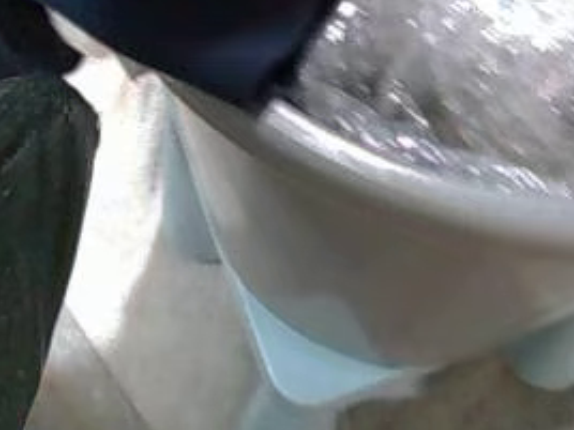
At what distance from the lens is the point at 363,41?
9.82 inches

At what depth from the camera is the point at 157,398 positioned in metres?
0.774

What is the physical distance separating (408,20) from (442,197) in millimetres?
60

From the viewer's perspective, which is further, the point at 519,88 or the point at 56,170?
the point at 519,88

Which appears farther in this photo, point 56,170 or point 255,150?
point 255,150

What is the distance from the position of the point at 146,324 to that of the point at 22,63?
1.357 ft

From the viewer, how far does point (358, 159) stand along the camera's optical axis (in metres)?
0.222

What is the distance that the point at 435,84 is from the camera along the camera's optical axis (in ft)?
0.798

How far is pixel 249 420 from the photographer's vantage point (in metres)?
0.676

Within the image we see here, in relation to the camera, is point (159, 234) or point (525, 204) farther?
point (159, 234)

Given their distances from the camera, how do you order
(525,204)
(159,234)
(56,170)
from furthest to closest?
(159,234)
(525,204)
(56,170)

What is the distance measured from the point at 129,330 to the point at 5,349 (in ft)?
2.382

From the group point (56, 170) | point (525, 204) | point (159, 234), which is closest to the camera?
point (56, 170)

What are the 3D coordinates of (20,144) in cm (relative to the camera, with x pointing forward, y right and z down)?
(8.2, -2.5, -0.7)

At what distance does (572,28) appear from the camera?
24.2 cm

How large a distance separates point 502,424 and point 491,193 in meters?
0.604

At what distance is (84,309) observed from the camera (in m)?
0.798

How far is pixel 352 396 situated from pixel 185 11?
0.346 m

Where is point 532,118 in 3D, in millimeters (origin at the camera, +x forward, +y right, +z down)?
(238, 68, -27)

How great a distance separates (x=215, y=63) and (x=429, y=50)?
0.062 meters

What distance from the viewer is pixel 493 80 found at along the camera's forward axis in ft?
0.782

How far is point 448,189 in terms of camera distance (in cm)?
21.8

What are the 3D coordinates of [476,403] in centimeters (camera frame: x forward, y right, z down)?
(78.5, 16.7, 16.4)
